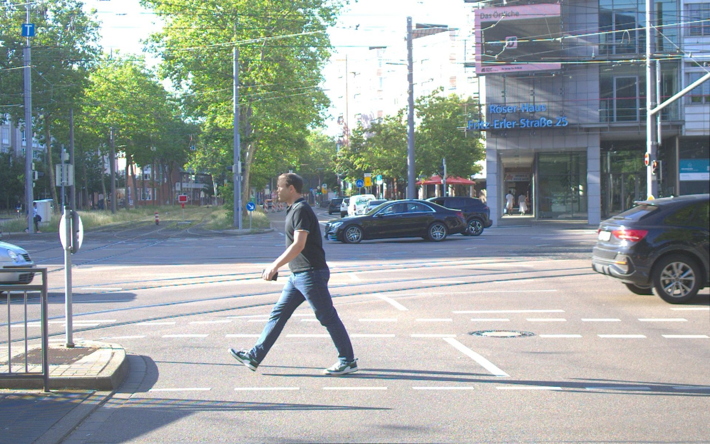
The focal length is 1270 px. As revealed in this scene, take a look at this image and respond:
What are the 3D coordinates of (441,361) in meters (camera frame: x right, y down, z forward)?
(0.85, 1.37, 12.12)

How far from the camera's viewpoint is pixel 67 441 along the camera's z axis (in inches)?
321

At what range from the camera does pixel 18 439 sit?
319 inches

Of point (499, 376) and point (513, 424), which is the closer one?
point (513, 424)

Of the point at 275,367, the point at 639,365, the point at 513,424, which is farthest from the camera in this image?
the point at 639,365

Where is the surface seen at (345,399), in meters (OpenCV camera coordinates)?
(-0.06, 1.40, 9.78)

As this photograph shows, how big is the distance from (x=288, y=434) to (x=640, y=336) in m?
6.98

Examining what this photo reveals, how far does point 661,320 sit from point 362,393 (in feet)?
23.0

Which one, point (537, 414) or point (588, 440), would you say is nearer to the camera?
point (588, 440)

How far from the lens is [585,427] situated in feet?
28.0

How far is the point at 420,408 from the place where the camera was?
367 inches

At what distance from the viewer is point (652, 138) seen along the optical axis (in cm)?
6722

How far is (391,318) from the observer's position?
16518mm

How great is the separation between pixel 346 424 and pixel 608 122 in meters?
54.7

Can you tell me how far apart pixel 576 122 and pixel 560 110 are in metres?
1.49

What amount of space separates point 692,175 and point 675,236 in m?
46.4

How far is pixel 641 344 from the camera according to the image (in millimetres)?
13549

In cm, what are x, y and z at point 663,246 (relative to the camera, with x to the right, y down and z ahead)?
(440, 40, 1796)

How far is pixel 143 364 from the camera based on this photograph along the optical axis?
11834mm

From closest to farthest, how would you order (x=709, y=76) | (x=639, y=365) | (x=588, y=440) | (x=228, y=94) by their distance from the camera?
(x=588, y=440)
(x=639, y=365)
(x=709, y=76)
(x=228, y=94)

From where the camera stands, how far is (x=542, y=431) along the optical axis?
8.36 metres

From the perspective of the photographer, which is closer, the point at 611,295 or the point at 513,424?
the point at 513,424

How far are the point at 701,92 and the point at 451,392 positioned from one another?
52.9 meters
